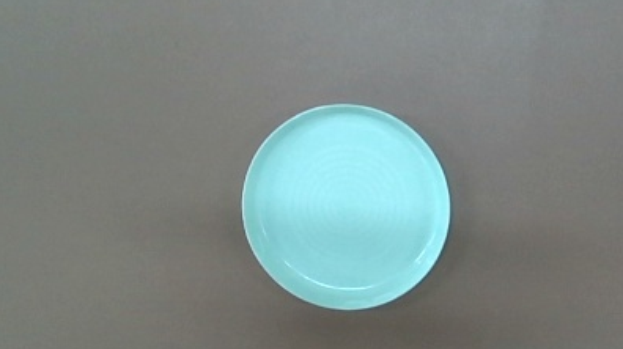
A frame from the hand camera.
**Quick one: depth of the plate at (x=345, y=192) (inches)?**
roughly 21.6 inches

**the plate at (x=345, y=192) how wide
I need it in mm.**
roughly 183 millimetres

